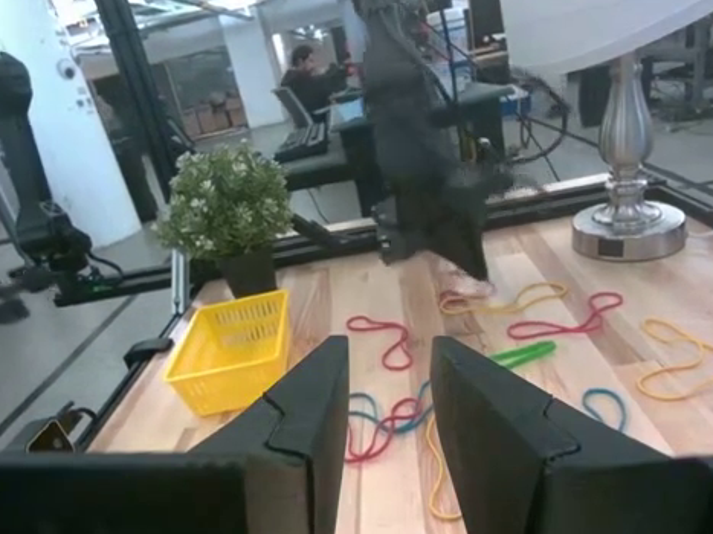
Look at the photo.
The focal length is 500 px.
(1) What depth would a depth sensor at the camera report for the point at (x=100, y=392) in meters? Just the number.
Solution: 0.577
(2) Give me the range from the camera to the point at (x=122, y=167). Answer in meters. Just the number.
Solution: 3.941
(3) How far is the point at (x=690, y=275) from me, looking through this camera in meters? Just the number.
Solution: 0.542
